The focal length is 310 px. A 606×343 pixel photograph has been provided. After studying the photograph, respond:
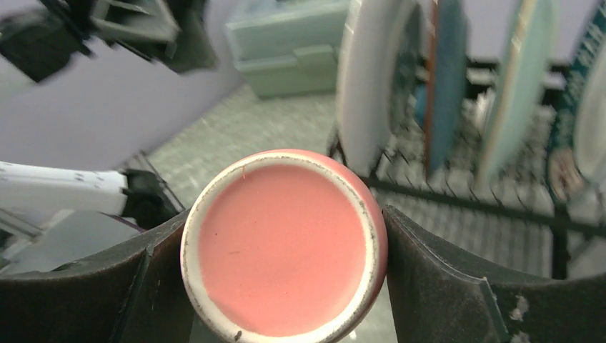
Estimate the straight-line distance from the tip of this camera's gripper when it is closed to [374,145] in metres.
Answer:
0.165

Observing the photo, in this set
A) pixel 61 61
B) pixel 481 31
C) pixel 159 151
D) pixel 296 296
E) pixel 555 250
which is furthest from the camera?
pixel 159 151

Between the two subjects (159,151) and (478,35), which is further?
(159,151)

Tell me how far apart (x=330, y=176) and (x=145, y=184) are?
54.2cm

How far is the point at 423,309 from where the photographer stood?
8.5cm

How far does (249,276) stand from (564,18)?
2.394 feet

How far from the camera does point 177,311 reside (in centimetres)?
10.1

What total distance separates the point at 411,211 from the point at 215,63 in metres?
0.403

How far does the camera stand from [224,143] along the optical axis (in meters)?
0.777

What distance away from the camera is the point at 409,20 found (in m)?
0.271

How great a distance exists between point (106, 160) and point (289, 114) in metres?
0.482

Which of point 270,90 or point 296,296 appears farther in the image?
point 270,90

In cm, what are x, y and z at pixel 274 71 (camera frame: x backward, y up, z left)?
(-76.0, 24.1, 8.3)

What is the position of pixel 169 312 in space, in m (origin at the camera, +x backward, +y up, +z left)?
(-0.095, -0.044, 0.043)

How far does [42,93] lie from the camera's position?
2.089 feet

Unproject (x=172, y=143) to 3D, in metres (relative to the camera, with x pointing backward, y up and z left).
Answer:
(-0.827, 0.070, 0.364)

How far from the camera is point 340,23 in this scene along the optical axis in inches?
25.77

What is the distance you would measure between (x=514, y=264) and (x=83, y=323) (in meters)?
0.539

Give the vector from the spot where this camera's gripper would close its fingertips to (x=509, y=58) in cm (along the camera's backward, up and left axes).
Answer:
(-8.6, 10.4, -16.0)

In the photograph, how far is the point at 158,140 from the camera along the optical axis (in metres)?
0.850

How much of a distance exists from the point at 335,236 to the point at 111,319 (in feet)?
0.202

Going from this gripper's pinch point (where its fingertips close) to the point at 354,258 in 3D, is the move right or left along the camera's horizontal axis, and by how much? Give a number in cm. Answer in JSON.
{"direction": "right", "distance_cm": 2.0}

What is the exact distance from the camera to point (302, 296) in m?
0.096

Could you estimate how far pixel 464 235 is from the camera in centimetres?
49.8

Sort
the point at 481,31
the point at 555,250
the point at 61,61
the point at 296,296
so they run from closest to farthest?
the point at 296,296 < the point at 61,61 < the point at 555,250 < the point at 481,31

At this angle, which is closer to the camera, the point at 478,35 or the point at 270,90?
the point at 478,35

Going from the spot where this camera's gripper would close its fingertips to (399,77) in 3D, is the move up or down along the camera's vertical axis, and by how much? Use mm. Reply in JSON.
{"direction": "up", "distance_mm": 107}
